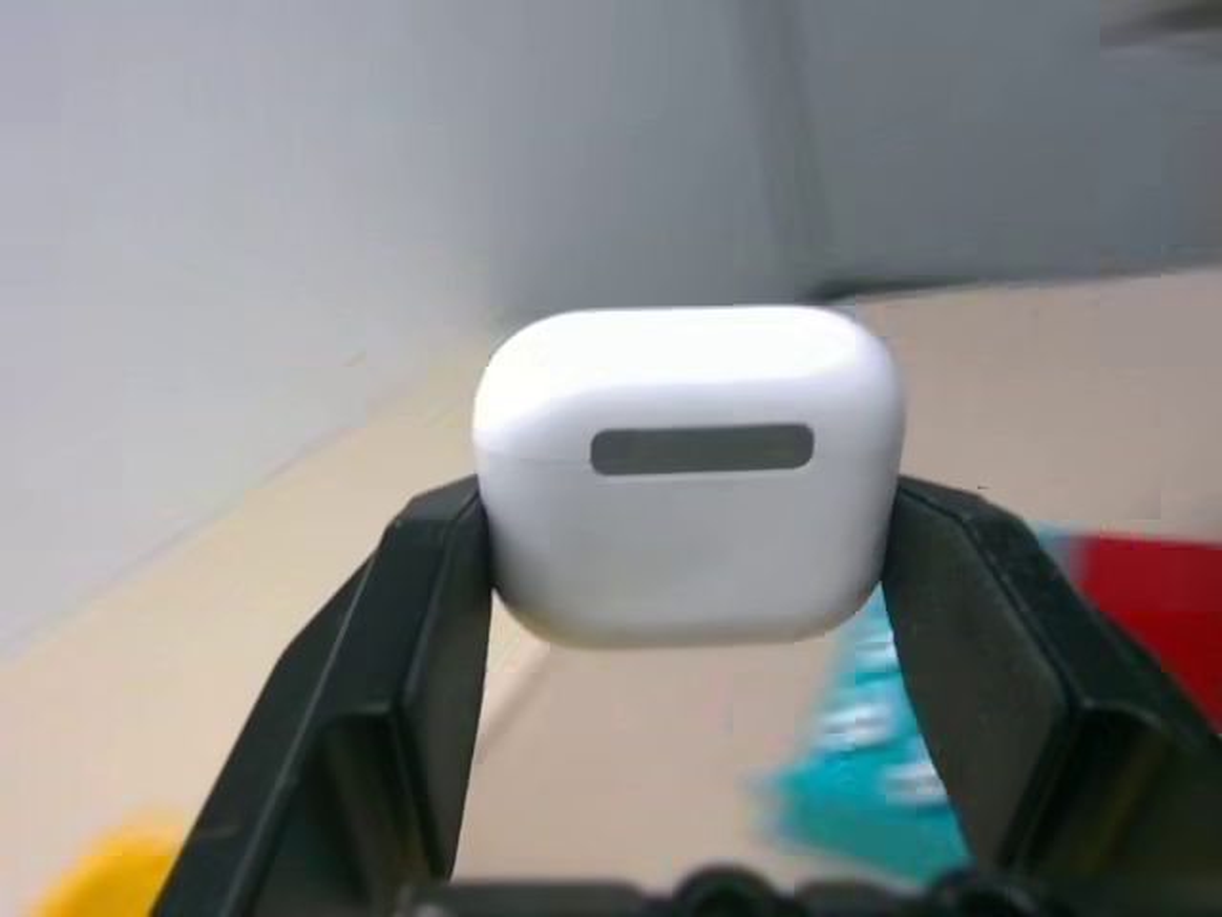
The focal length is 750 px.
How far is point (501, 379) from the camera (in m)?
0.082
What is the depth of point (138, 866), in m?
0.229
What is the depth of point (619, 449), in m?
0.081
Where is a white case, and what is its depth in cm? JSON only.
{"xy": [690, 467], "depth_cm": 8.2}
